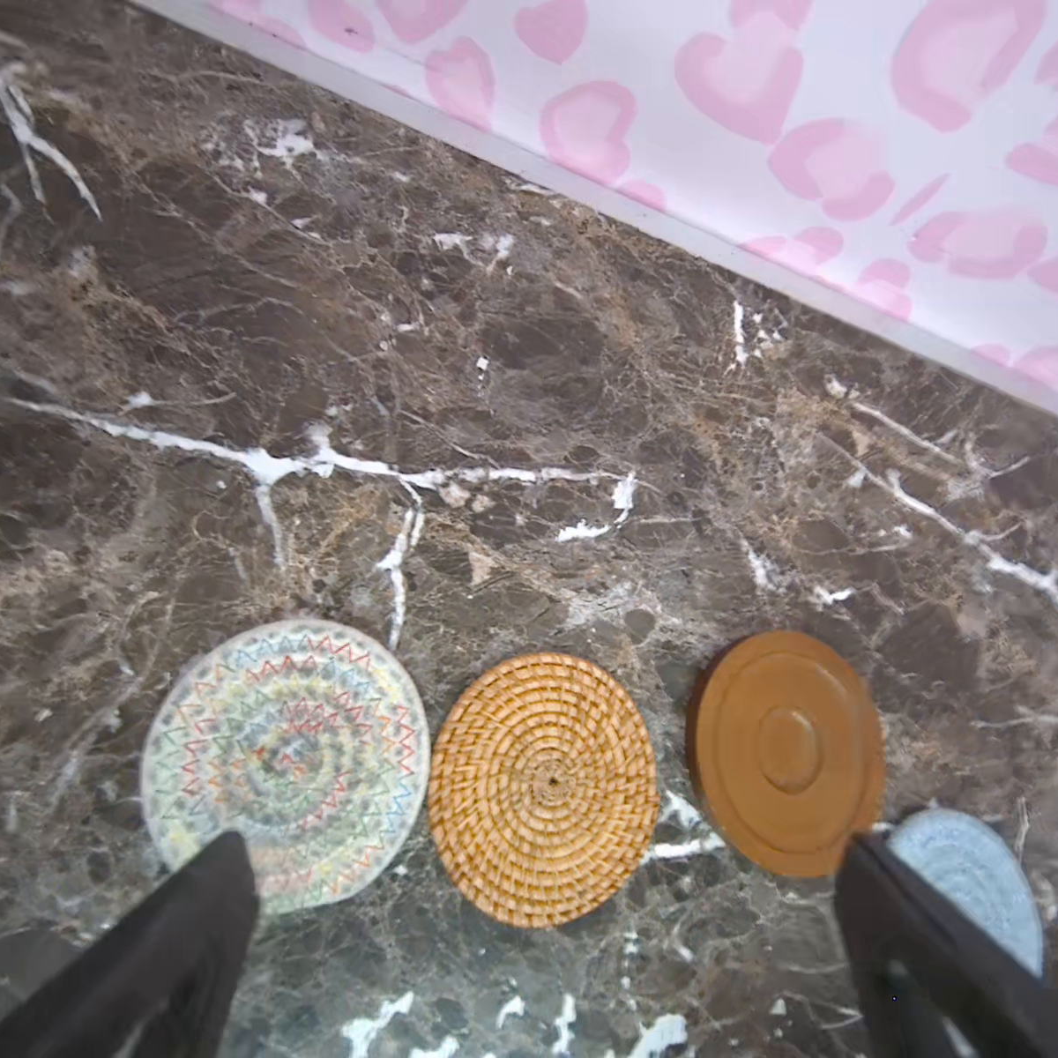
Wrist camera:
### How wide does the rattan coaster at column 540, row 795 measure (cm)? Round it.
10

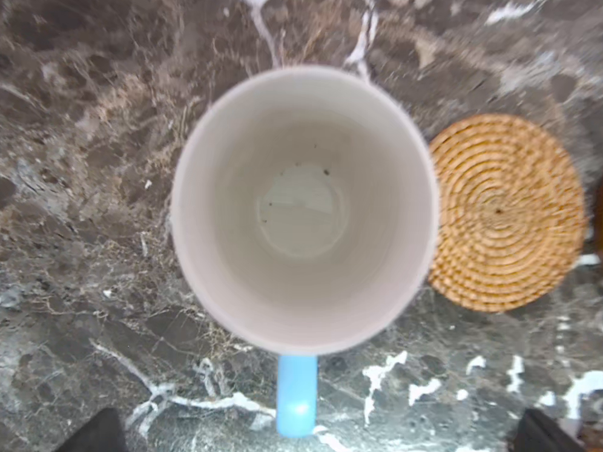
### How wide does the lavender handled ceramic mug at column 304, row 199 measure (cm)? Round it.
8

